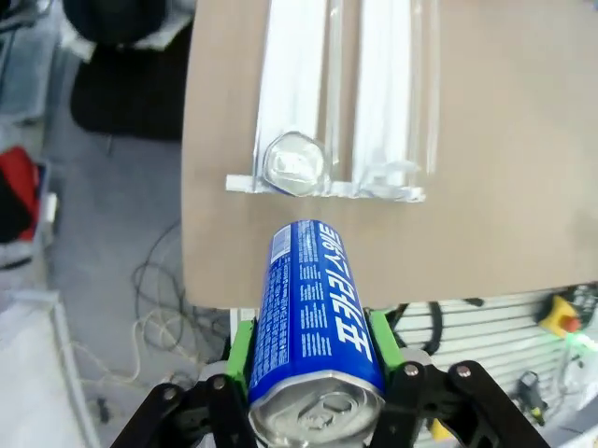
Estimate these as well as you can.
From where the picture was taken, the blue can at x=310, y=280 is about 6 in away.
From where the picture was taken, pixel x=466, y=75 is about 16 in away.
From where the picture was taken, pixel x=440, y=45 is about 16 in away.
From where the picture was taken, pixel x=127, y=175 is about 49 in away.
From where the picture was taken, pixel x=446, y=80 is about 16 in away.
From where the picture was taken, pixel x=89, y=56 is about 29 in away.
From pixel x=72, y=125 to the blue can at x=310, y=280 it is 59 in.
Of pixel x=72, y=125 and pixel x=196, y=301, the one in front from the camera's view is pixel x=196, y=301.
